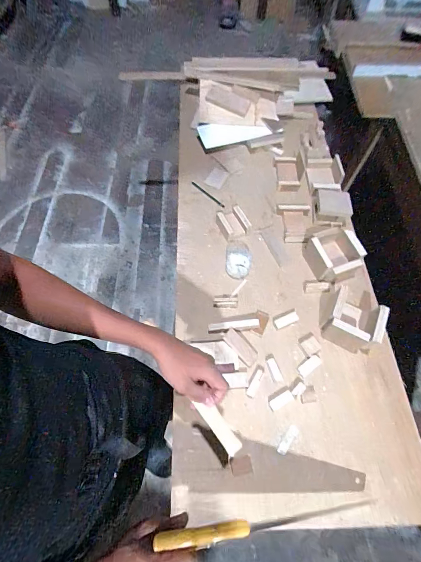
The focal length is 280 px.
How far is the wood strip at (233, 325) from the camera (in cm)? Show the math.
Endpoints: (208, 328), (259, 323)
Actual span ≈ 12.9 cm
Apparent span = sqrt((259 - 208)^2 + (328 - 323)^2) = 51 px
Distance from the camera = focal length * actual span / apparent span = 280 * 12.9 / 51 = 70.8 cm
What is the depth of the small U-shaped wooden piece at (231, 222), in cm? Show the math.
Endpoints: (232, 206), (247, 234)
Actual span ≈ 9.1 cm
Apparent span = sqrt((247 - 232)^2 + (234 - 206)^2) = 32 px
Distance from the camera = focal length * actual span / apparent span = 280 * 9.1 / 32 = 79.6 cm
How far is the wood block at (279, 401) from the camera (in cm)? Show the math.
Endpoints: (270, 407), (291, 393)
Actual span ≈ 5.8 cm
Apparent span = sqrt((291 - 270)^2 + (407 - 393)^2) = 25 px
Distance from the camera = focal length * actual span / apparent span = 280 * 5.8 / 25 = 65.0 cm
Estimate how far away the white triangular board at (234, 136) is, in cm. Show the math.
Endpoints: (199, 138), (270, 130)
Actual span ≈ 24.9 cm
Apparent span = sqrt((270 - 199)^2 + (138 - 130)^2) = 71 px
Distance from the camera = focal length * actual span / apparent span = 280 * 24.9 / 71 = 98.2 cm
